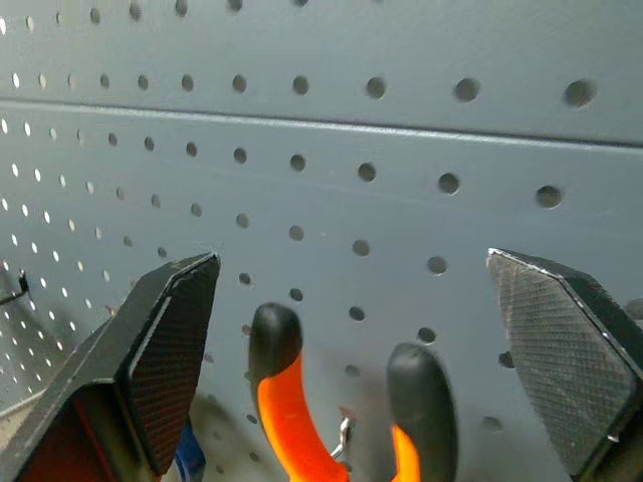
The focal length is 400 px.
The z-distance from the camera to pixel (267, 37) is 13.3cm.
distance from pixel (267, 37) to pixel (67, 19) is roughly 10.8cm
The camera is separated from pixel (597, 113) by 9.8cm.
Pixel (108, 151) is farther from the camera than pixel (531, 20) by 9.1cm.
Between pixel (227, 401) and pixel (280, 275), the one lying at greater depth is pixel (227, 401).
